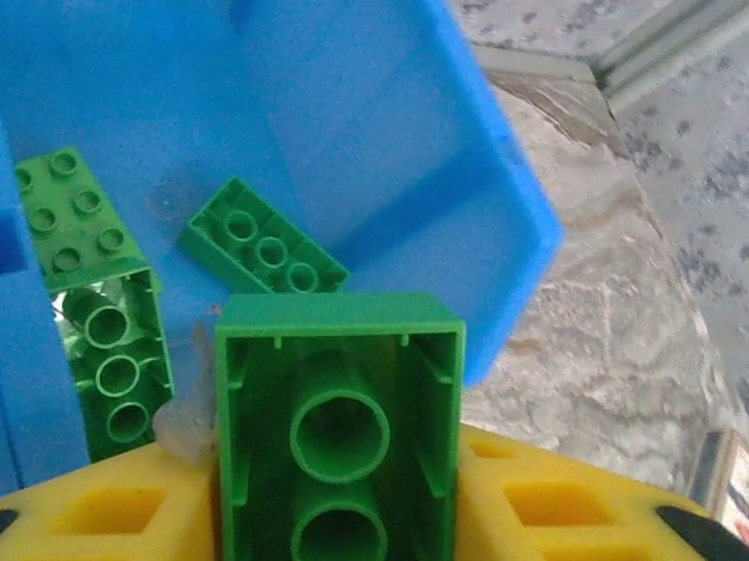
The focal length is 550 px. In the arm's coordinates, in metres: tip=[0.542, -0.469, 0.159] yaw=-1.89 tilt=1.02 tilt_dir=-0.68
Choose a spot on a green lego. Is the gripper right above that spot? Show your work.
Green lego: pixel (340, 383)
Going straight down, the gripper lands at: (331, 454)
Error right in the picture ~ -0.012 m
Error up in the picture ~ 0.007 m
Picture right, in the arm's axes = (cos(yaw), sin(yaw)) = (cos(-1.89), sin(-1.89)) = (-0.314, -0.949)
Picture up, in the arm's axes = (-sin(yaw), cos(yaw)) = (0.949, -0.314)
Move = error right * picture right + error up * picture up = -0.012 * (-0.314, -0.949) + 0.007 * (0.949, -0.314) = (0.010, 0.009) m
Target = tip + move = (0.542, -0.469) + (0.010, 0.009) = (0.552, -0.460) m
Distance to move = sqrt(0.010**2 + 0.009**2) = 0.013 m
Lined up (within 0.02 m)? 0.013 < 0.02, so yes
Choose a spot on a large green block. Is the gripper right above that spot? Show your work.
Large green block: pixel (102, 284)
Going straight down, the gripper lands at: (331, 454)
Error right in the picture ~ -0.034 m
Error up in the picture ~ 0.056 m
Picture right, in the arm's axes = (cos(yaw), sin(yaw)) = (cos(-1.89), sin(-1.89)) = (-0.314, -0.949)
Picture up, in the arm's axes = (-sin(yaw), cos(yaw)) = (0.949, -0.314)
Move = error right * picture right + error up * picture up = -0.034 * (-0.314, -0.949) + 0.056 * (0.949, -0.314) = (0.064, 0.015) m
Target = tip + move = (0.542, -0.469) + (0.064, 0.015) = (0.606, -0.454) m
Distance to move = sqrt(0.064**2 + 0.015**2) = 0.066 m
Lined up (within 0.02 m)? 0.066 >= 0.02, so no
